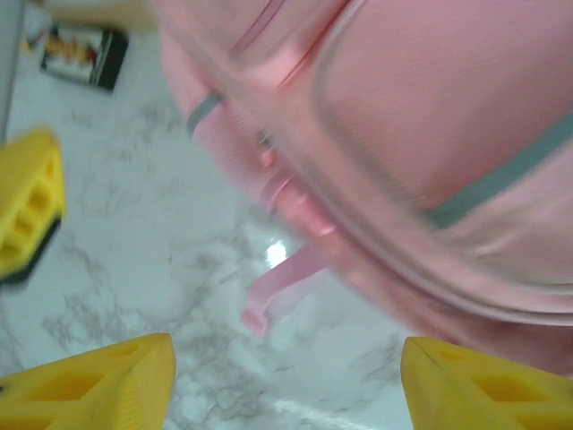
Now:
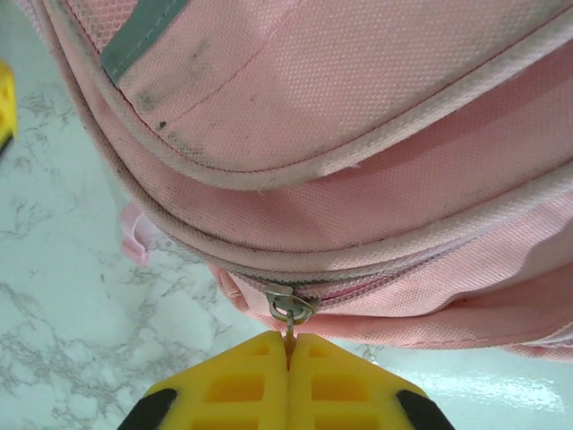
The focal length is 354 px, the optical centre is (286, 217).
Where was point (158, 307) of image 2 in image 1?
[213, 292]
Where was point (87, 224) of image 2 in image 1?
[167, 213]
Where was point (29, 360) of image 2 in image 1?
[88, 322]
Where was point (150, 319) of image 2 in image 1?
[203, 301]
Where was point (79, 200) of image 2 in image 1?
[165, 193]
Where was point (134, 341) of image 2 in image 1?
[185, 318]
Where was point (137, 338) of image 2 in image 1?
[188, 315]
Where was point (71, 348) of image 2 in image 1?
[127, 316]
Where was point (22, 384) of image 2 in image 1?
[76, 342]
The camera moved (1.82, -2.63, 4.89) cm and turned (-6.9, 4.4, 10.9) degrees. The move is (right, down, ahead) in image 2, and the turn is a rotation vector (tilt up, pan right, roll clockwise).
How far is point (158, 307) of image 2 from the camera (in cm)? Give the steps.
Match in image 1: (213, 292)
Lens distortion: small
Corrected for the turn = (213, 292) rotated by (6.9, -4.4, -10.9) degrees = (198, 264)
Shift in y = 264 − 307 = -43 px
Pixels from centre = 264 − 217 = 47 px
Depth = (focal length × move down − pixels from centre × move ahead) / shift = (354 × (-2.63) − 47 × 4.89) / (-43) = (-931.02 − 229.83) / (-43) = -1160.85 / (-43) = 27.0 cm
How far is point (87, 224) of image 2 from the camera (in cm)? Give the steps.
Match in image 1: (167, 213)
Lens distortion: small
Corrected for the turn = (167, 213) rotated by (6.9, -4.4, -10.9) degrees = (133, 196)
Shift in x = 133 − 87 = 46 px
Pixels from centre = 133 − 286 = -153 px
Depth = (focal length × move right − pixels from centre × move ahead) / shift = (354 × 1.82 − (-153) × 4.89) / 46 = (644.28 − (-748.17)) / 46 = 1392.45 / 46 = 30.3 cm
